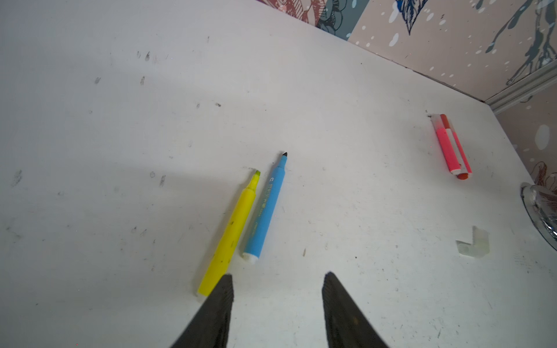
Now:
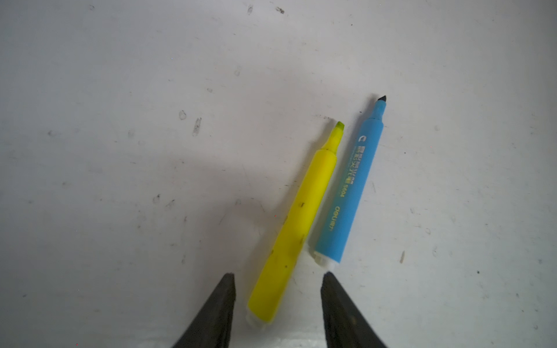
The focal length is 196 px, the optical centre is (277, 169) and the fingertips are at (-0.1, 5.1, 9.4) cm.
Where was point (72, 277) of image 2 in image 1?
[72, 287]
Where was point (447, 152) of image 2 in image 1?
[331, 182]
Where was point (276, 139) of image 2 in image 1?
[216, 184]
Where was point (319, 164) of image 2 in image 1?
[243, 197]
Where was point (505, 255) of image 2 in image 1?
[373, 245]
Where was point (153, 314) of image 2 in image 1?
[132, 308]
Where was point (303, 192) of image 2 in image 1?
[233, 216]
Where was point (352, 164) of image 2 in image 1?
[265, 195]
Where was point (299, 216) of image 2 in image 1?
[230, 230]
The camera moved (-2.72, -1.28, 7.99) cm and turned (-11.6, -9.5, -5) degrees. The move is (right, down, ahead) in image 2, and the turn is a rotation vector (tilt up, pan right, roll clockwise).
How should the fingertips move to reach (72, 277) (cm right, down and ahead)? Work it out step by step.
Same point in image 1: (72, 287)
Lens distortion: small
With the camera's turn undone = (72, 287) rotated by (11.6, 9.5, 5) degrees = (137, 214)
Disparity in x = 137 - 72 = 65 px
Pixels from centre = 137 - 277 = -140 px
Depth = (focal length × move right - pixels from centre × move ahead) / disparity = (196 × (-2.72) - (-140) × 7.99) / 65 = (-533.12 - (-1118.6)) / 65 = 585.48 / 65 = 9.0 cm
Right of the camera ≈ -9.5 cm
Down from the camera ≈ 4.6 cm
Offset = (right, down, depth) - fingertips = (-9.5, 4.6, 9.0) - (-0.1, 5.1, 9.4) = (-9.4, -0.5, -0.4) cm
Would the fingertips close on that exact spot? no
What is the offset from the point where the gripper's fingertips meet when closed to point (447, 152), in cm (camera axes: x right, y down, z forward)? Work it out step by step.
Same point in image 1: (331, 182)
Lens distortion: small
With the camera's turn undone = (331, 182) rotated by (11.6, 9.5, 5) degrees = (369, 148)
Disparity in x = 369 - 447 = -78 px
Pixels from centre = 369 - 277 = 92 px
Depth = (focal length × move right - pixels from centre × move ahead) / disparity = (196 × (-2.72) - 92 × 7.99) / (-78) = (-533.12 - 735.08) / (-78) = -1268.2 / (-78) = 16.3 cm
Right of the camera = (x - centre x) × depth / focal length = (447 - 277) × 16.3 / 196 = 14.1 cm
Down from the camera = (y - centre y) × depth / focal length = (152 - 169) × 16.3 / 196 = -1.4 cm
Offset = (right, down, depth) - fingertips = (14.1, -1.4, 16.3) - (-0.1, 5.1, 9.4) = (14.2, -6.5, 6.9) cm
Would the fingertips close on that exact spot? no
